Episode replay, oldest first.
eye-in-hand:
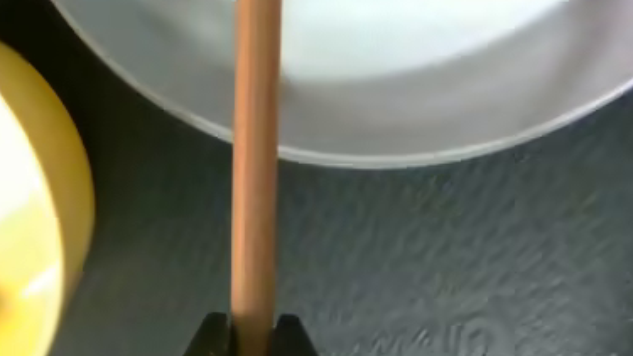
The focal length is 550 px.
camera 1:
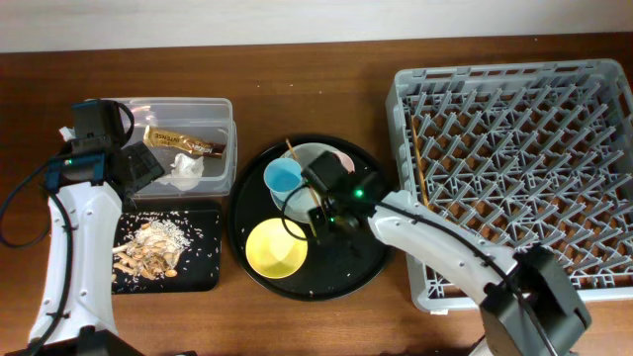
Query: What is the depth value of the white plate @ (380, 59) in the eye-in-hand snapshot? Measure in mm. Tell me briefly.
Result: That's 146 mm.
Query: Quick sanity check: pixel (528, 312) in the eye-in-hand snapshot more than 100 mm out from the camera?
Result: Yes
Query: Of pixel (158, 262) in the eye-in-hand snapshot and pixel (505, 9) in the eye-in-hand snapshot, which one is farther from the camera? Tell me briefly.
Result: Looks like pixel (158, 262) in the eye-in-hand snapshot.
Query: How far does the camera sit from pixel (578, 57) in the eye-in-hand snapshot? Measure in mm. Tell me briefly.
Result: 141 mm or so.
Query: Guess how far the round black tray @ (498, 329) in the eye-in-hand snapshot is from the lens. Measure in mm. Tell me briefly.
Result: 168 mm from the camera.
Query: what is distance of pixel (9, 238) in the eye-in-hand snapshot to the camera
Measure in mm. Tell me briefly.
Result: It's about 165 mm away.
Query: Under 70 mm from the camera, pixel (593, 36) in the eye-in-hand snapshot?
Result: No
